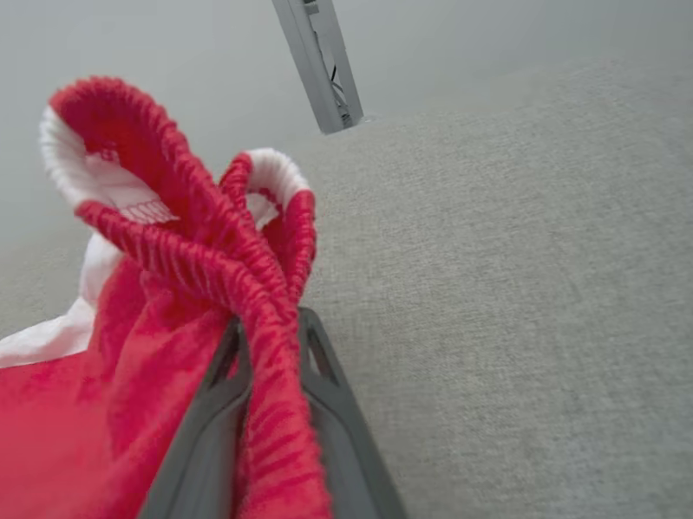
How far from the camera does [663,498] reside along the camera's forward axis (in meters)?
0.118

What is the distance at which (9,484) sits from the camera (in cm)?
14.4

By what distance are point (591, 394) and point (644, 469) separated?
0.92 inches

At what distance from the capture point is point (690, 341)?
14.6 centimetres

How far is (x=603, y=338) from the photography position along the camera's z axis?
15.3 cm

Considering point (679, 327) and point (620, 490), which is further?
point (679, 327)

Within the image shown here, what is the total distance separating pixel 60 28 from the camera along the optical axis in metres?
0.522

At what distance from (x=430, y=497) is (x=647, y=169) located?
170mm

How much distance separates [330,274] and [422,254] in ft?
0.140

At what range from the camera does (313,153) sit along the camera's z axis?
327 millimetres

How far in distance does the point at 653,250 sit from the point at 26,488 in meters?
0.252

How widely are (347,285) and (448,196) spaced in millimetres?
73

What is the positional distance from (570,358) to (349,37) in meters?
0.534

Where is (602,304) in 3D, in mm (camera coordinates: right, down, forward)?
(86, 16, 162)

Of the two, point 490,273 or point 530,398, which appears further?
point 490,273

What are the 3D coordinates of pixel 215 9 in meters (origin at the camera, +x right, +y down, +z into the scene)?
(-0.164, -0.313, 0.530)

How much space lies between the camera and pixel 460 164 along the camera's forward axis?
252 millimetres

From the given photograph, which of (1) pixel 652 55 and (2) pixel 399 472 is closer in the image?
(2) pixel 399 472

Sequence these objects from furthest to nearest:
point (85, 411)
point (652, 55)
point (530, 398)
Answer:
point (652, 55) → point (85, 411) → point (530, 398)

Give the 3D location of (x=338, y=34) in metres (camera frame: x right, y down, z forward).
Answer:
(-0.013, -0.289, 0.571)

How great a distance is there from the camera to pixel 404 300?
7.25 inches

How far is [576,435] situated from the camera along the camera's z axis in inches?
5.22

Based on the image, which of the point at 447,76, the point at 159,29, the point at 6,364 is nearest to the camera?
the point at 6,364
